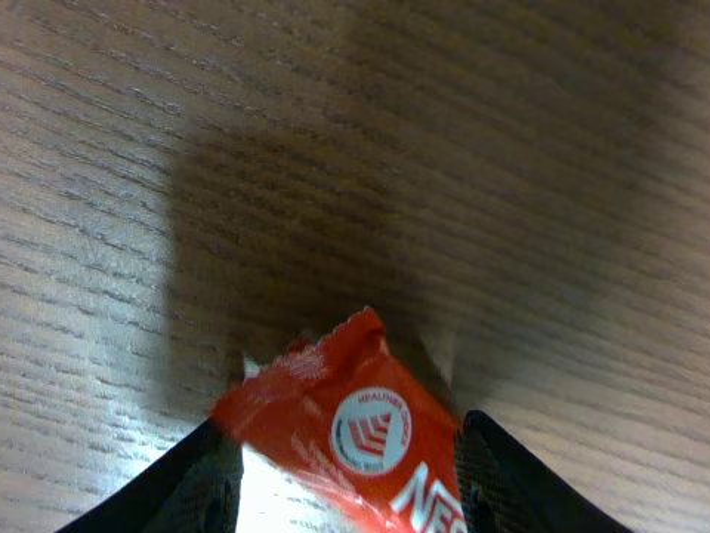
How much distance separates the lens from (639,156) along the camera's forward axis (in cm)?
8.8

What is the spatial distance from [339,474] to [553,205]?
0.211 ft

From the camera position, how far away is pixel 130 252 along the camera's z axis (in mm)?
83

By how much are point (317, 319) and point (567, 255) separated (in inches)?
1.95

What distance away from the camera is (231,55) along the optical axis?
76mm

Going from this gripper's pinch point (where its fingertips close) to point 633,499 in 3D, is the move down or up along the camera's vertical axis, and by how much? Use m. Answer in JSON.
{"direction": "down", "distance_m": 0.022}

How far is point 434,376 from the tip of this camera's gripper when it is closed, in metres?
0.023

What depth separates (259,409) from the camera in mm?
88

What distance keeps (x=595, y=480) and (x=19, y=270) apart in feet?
0.419

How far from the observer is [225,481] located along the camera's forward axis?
0.295 feet

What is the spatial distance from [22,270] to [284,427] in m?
0.054

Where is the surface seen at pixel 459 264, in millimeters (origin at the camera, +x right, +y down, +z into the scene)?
(20, 0, 91)

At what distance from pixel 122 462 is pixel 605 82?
117 millimetres

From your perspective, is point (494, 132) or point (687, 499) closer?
point (494, 132)

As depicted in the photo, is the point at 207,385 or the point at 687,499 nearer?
the point at 207,385

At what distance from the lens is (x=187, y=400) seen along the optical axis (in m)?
0.093

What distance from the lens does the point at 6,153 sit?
0.076 m

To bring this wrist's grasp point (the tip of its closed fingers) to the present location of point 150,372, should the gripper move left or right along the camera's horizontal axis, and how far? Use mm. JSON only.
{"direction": "left", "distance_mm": 36}

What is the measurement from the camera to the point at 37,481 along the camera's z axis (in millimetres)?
95

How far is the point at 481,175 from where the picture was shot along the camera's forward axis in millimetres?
86

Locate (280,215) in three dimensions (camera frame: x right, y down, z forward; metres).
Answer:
(-0.013, -0.009, 0.084)

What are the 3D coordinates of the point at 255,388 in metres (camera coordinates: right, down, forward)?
(-0.018, 0.022, 0.088)

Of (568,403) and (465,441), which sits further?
(568,403)

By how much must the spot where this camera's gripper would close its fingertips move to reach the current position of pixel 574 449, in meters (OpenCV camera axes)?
(0.053, 0.007, 0.013)

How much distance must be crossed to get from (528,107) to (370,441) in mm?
66
